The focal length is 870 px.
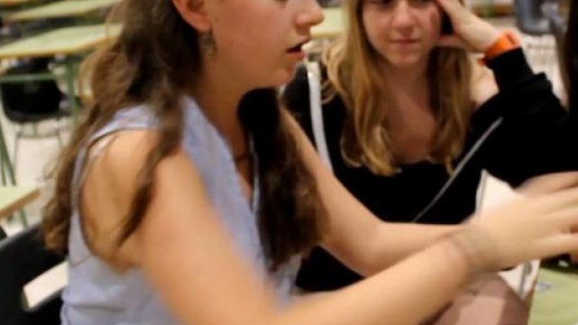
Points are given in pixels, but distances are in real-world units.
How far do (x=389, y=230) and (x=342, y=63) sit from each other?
15.4 inches

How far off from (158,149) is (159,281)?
0.49 feet

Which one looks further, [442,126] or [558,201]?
[442,126]

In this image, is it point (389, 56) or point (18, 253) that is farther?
point (389, 56)

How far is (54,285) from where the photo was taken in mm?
3385

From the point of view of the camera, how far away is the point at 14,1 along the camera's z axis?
7441 mm

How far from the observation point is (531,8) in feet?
18.1

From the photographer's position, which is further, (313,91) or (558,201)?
(313,91)

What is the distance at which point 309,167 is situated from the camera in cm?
139

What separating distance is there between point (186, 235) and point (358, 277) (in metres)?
0.71

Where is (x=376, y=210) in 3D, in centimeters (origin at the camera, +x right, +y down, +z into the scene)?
(17, 9, 165)

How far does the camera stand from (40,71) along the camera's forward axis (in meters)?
4.84

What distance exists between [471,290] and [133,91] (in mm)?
730

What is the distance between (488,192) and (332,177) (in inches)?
98.2

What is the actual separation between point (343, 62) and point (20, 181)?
3.60 m

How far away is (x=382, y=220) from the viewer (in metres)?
1.62

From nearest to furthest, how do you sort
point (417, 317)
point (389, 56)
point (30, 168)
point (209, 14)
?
point (417, 317) → point (209, 14) → point (389, 56) → point (30, 168)

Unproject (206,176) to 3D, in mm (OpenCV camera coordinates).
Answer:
(-106, 18, 1135)

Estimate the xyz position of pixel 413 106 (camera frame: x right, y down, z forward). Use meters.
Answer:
(0.25, -0.11, 1.70)

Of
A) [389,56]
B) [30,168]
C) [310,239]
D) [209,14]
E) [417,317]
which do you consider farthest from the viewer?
[30,168]

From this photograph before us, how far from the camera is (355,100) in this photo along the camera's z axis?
5.43ft

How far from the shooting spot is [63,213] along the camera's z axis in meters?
1.17

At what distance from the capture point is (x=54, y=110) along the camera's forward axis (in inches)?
192
